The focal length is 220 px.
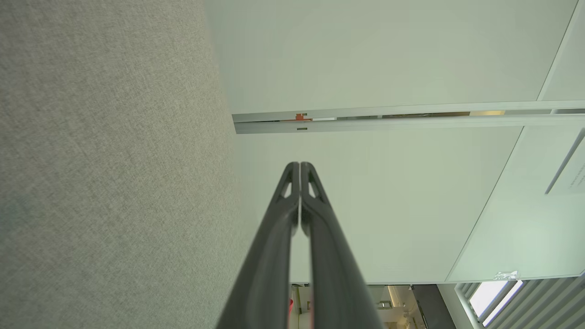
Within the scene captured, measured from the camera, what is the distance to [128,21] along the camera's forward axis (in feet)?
0.577

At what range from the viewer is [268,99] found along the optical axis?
0.713m

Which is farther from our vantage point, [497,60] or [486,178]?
[486,178]

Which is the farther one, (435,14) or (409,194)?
(409,194)

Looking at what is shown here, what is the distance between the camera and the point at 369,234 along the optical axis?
1.039 m

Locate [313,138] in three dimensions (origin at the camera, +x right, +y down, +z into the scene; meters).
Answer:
(0.071, -0.066, 0.784)

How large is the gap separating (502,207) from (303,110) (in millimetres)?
950

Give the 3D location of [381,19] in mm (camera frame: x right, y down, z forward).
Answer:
(235, -366, 583)

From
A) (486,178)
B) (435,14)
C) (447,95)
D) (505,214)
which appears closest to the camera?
(435,14)

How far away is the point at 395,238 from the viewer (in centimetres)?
104.5

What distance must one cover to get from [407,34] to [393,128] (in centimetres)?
28.5

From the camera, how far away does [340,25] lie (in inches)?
23.36

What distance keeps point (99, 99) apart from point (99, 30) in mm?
50

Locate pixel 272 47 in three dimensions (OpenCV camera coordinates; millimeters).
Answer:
(-60, -311, 629)

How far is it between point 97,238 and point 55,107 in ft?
0.292

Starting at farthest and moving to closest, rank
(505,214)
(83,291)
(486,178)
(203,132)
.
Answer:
(505,214)
(486,178)
(203,132)
(83,291)

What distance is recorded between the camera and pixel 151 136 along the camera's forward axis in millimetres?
199

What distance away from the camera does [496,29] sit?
1.904ft

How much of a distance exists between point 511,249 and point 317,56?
4.335 ft

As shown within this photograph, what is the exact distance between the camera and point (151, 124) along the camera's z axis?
20.0 centimetres

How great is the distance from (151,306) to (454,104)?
0.876m

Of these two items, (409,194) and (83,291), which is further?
(409,194)

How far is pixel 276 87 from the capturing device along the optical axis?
69.0 cm
